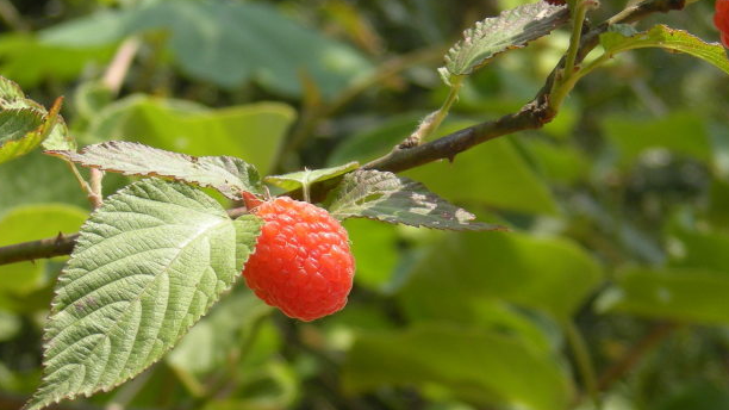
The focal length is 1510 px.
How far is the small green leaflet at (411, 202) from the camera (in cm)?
17.7
